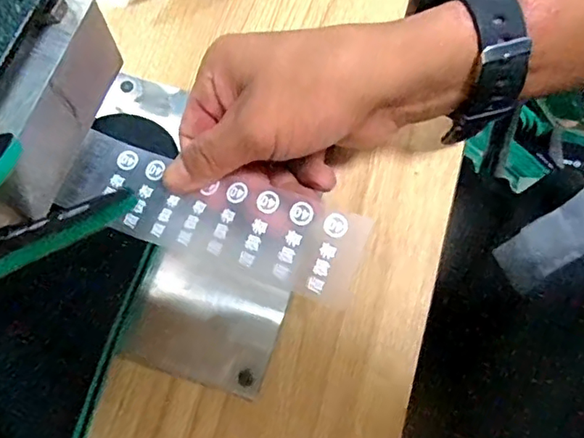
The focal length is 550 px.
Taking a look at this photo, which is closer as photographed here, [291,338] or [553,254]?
[291,338]

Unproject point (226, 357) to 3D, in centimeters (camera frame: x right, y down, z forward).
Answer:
(-3.1, 6.5, 25.9)

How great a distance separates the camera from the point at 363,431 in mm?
253

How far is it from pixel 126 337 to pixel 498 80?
7.91 inches

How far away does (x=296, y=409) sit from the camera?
25.7 centimetres

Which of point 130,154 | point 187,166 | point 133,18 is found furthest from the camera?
point 133,18

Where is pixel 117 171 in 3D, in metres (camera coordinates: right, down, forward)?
(-0.087, -0.024, 0.274)

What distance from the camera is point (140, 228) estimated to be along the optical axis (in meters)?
0.262

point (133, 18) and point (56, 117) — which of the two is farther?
point (133, 18)

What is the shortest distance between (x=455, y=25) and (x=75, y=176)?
188 mm

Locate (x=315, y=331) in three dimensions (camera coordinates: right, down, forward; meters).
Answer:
(0.011, 0.055, 0.267)

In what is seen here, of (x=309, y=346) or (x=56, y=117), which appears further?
(x=309, y=346)

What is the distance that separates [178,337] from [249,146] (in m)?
0.097

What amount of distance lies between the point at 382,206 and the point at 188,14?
6.46 inches

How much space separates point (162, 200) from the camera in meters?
0.266

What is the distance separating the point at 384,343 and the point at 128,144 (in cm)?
16.1

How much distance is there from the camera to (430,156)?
0.296 m

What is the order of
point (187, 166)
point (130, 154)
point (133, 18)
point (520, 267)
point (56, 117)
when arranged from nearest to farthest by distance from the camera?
point (56, 117) < point (187, 166) < point (130, 154) < point (133, 18) < point (520, 267)

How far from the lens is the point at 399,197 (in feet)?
0.951

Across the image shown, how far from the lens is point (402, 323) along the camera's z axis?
271mm

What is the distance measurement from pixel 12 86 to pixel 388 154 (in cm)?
18.3

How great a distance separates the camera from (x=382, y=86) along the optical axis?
218mm

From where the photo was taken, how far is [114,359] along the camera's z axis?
25.7 cm
